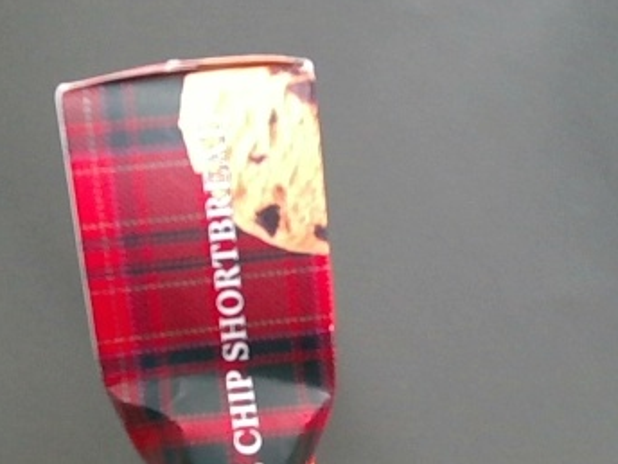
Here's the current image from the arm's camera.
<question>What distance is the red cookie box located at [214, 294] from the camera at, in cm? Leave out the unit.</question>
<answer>10.7</answer>
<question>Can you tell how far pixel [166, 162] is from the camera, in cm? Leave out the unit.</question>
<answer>10.6</answer>
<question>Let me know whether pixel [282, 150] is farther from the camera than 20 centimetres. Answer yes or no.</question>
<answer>no</answer>
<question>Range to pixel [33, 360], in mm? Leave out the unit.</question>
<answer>421</answer>
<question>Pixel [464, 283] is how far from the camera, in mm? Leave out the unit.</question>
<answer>388</answer>
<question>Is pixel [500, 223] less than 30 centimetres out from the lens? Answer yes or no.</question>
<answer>no</answer>
